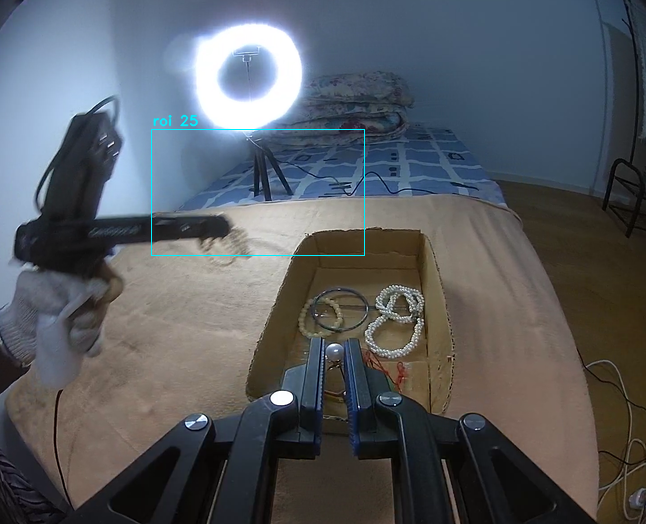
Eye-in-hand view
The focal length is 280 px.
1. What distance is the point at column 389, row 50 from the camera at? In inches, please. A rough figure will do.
I'd say 45 in.
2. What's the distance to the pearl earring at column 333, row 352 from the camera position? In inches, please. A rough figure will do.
Approximately 5 in.
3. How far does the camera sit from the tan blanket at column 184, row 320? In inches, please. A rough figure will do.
Around 15 in.
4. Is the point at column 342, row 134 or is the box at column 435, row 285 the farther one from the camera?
I'd go with the point at column 342, row 134.
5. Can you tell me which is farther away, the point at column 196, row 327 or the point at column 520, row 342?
The point at column 196, row 327, it's more distant.
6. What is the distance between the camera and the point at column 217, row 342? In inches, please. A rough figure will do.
I'd say 13 in.
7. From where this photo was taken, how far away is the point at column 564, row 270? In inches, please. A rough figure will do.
30 in from the camera.
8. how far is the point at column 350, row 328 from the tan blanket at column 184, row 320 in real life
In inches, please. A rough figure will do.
roughly 10 in
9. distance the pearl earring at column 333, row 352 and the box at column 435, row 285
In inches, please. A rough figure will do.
Around 8 in.
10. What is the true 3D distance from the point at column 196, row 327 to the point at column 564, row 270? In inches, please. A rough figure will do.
Approximately 47 in.
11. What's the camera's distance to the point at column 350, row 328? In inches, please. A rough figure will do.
Maybe 13 in.
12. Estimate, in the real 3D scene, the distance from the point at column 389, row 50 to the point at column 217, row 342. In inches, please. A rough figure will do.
It's about 62 in.
